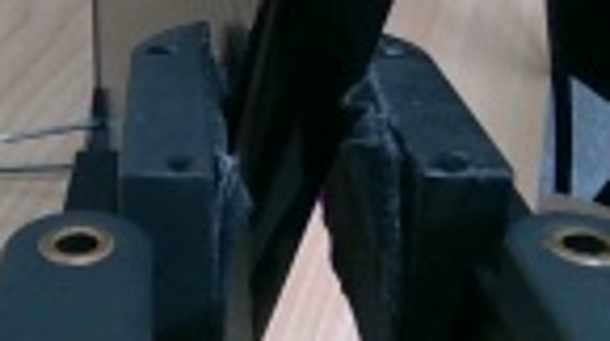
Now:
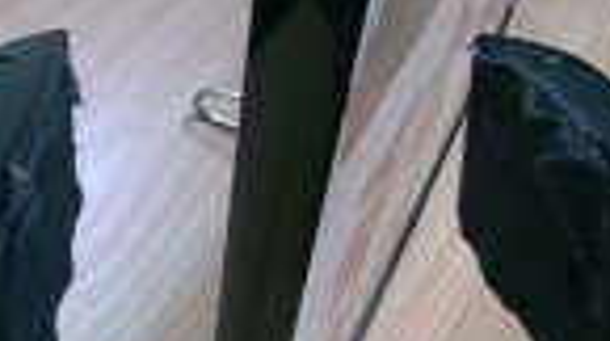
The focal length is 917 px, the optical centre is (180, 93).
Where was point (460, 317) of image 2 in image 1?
hidden
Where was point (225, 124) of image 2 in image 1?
out of view
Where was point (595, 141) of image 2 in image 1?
on the gripper
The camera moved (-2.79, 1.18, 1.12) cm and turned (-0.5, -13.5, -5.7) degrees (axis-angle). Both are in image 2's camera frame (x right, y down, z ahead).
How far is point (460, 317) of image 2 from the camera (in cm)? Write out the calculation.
In image 1: hidden, so can't triangulate
Estimated depth ≈ 30.3 cm
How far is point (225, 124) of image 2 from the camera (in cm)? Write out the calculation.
In image 1: out of view, so can't triangulate
Estimated depth ≈ 31.8 cm
